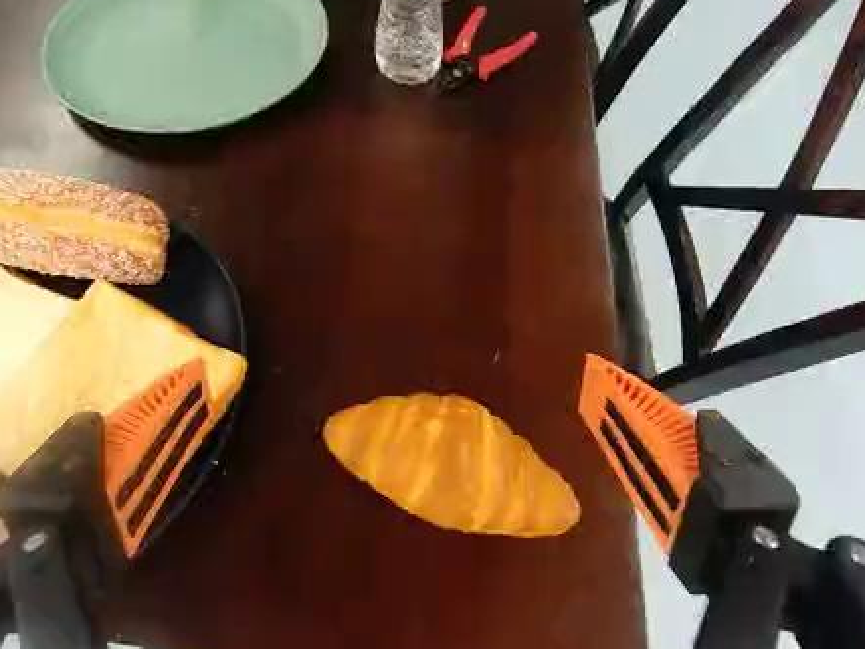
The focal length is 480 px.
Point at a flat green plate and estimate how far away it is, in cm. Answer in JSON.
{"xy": [185, 42], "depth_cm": 44.6}
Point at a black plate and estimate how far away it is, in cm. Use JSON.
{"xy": [220, 309], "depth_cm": 30.8}
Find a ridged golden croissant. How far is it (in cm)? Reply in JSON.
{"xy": [450, 463], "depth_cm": 23.8}
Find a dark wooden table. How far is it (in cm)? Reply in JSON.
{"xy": [394, 256], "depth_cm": 34.7}
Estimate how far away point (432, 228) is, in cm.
35.9
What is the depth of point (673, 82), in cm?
148.1
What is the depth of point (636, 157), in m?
1.326
